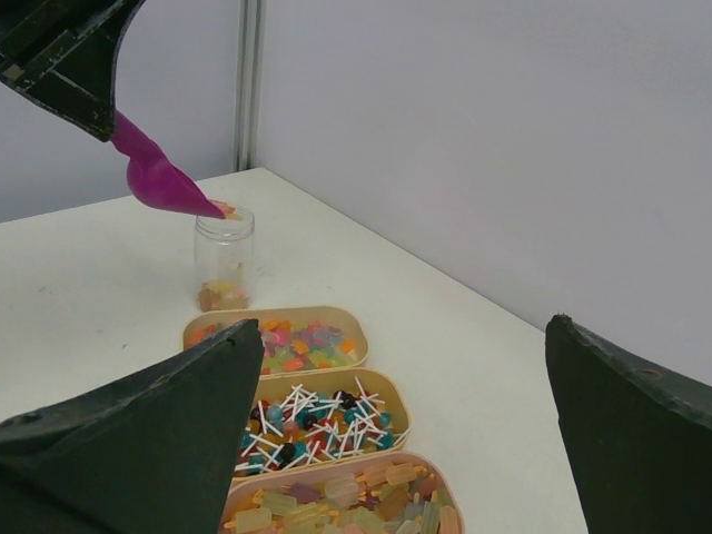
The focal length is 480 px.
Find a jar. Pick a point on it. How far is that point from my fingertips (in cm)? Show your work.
Where the fingertips would meet: pixel (402, 329), depth ~ 14.9 cm
Jar: pixel (224, 241), depth ~ 51.7 cm
Ahead = object depth - fingertip depth = 51.7 - 14.9 = 36.8 cm
Right of the fingertips ~ -19.6 cm
Down from the fingertips ~ -5.0 cm
Straight-line distance = sqrt(ahead**2 + right**2 + down**2) = sqrt(36.8**2 + (-19.6)**2 + (-5.0)**2) = 42.0 cm
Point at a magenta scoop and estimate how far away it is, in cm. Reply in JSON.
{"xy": [165, 189], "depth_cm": 42.0}
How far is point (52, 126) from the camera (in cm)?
66.5
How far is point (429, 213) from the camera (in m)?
0.755
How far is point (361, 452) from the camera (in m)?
0.435
